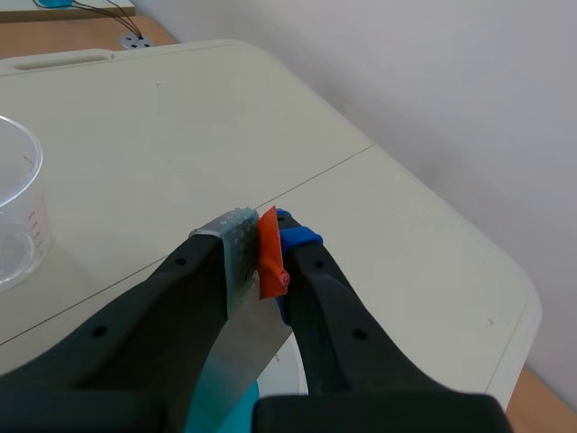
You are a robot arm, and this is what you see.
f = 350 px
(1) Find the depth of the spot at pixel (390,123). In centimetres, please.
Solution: approx. 58.9 cm
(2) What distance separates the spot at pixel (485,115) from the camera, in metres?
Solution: approx. 0.489 m
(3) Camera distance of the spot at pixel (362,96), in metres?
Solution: approx. 0.602 m
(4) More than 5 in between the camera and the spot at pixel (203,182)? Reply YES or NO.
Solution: YES
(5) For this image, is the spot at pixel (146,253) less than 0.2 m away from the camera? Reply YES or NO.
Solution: NO
